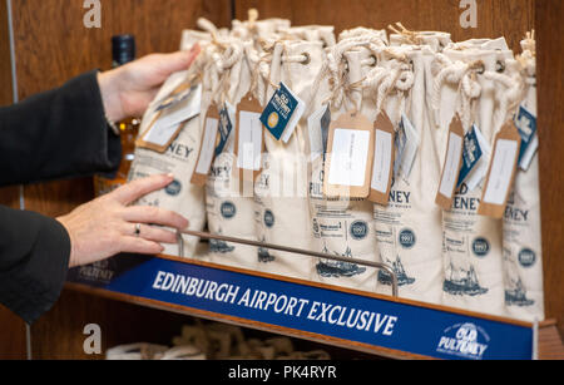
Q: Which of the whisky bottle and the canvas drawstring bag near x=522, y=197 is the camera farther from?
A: The more distant is the whisky bottle.
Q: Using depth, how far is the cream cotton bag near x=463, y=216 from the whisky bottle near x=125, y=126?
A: Best guess: 0.77 m.
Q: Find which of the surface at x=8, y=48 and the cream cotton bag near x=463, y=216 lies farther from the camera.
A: Looks like the surface at x=8, y=48.
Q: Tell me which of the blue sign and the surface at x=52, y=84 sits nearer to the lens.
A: Looks like the blue sign.
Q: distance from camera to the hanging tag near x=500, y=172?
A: It's about 1.16 m away.
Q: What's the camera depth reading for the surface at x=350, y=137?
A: Approximately 1.29 m.
